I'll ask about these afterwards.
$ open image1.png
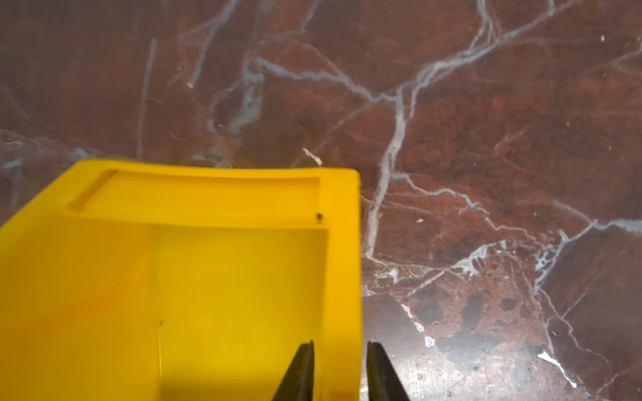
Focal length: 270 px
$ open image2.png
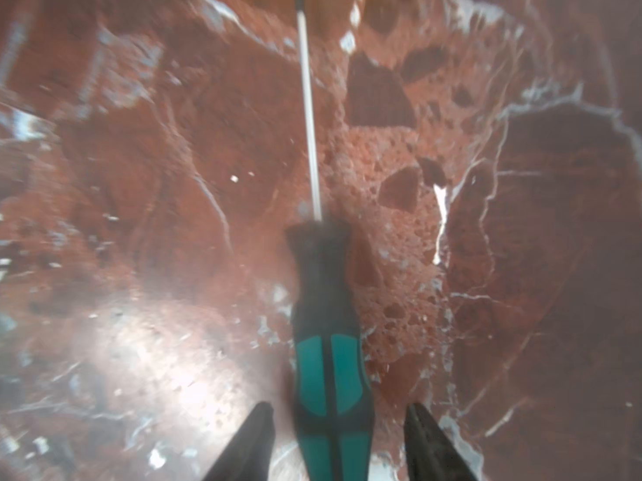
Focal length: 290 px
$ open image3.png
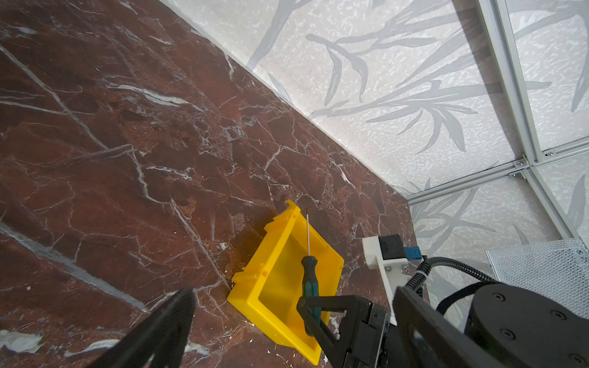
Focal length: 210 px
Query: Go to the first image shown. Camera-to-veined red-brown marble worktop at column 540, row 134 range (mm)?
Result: 129mm
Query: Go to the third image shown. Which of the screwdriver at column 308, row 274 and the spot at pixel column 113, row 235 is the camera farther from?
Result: The screwdriver at column 308, row 274
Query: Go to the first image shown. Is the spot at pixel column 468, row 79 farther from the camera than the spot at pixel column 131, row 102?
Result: No
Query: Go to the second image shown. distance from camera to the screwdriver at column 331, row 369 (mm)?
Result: 87mm
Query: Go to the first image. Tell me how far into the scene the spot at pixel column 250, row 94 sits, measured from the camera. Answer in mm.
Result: 148mm
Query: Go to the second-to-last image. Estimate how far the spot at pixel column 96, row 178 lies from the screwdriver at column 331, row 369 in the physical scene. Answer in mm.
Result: 108mm
